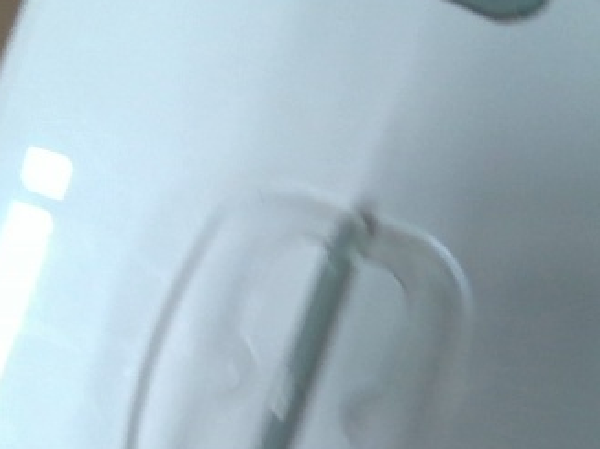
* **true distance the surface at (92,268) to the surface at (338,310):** 3.1 inches
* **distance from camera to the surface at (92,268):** 8.8 inches
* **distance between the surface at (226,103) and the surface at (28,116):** 2.3 inches
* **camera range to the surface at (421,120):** 9.3 inches
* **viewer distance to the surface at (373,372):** 9.2 inches
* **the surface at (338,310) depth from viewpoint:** 9.2 inches
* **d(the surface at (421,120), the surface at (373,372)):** 3.3 inches
